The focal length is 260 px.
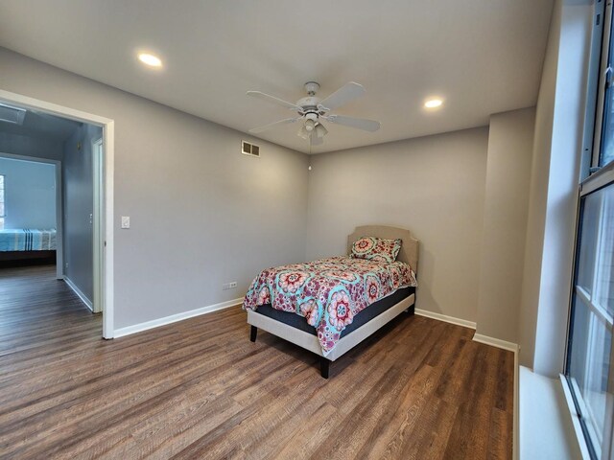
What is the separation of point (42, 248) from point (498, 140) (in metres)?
9.04

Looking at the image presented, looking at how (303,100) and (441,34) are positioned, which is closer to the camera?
(441,34)

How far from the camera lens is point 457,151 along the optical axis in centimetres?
342

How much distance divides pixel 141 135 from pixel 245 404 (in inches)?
110

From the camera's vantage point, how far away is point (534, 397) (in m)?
1.25

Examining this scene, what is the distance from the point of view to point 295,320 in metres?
2.37

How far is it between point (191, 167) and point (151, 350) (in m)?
2.07

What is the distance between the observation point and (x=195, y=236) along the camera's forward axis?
11.1 ft

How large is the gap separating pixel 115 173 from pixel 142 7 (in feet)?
5.32

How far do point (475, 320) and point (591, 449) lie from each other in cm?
262

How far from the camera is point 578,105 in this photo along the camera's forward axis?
1.24 meters

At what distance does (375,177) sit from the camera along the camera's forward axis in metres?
4.14

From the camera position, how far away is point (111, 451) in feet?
4.70

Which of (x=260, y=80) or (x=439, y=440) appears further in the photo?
(x=260, y=80)

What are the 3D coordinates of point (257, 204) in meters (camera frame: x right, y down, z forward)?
(-0.77, -0.39, 4.11)

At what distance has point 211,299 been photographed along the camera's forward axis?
3592 millimetres

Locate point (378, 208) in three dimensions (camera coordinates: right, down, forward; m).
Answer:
(1.11, -0.34, 4.11)

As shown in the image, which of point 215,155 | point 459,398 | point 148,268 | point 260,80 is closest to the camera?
point 459,398

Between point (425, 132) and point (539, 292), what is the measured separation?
2713 mm

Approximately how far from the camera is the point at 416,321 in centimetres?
348

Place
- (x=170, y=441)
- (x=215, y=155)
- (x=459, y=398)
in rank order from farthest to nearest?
(x=215, y=155) → (x=459, y=398) → (x=170, y=441)

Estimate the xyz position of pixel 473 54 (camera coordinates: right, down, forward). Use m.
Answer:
(1.20, -1.26, 1.90)

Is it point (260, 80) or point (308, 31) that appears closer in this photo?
point (308, 31)
